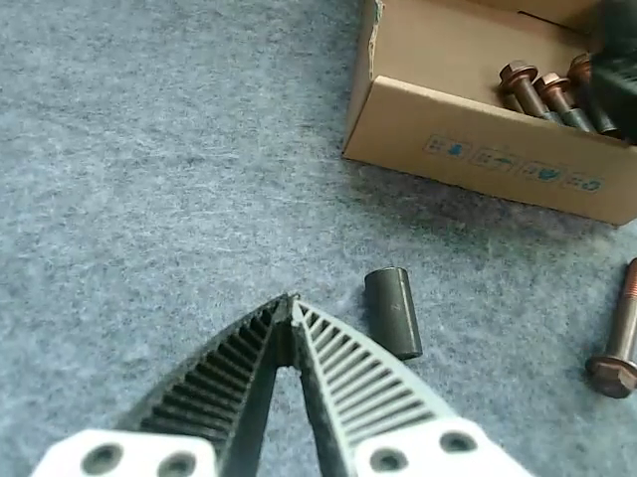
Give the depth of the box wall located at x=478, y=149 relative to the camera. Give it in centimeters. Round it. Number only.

20

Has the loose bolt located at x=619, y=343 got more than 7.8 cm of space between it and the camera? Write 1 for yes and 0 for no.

1

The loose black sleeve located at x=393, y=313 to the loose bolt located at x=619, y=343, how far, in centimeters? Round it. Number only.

10

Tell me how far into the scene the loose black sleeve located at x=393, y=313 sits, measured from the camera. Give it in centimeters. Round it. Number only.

17

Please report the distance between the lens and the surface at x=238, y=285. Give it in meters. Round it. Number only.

0.18

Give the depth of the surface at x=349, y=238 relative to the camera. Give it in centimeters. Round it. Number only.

20

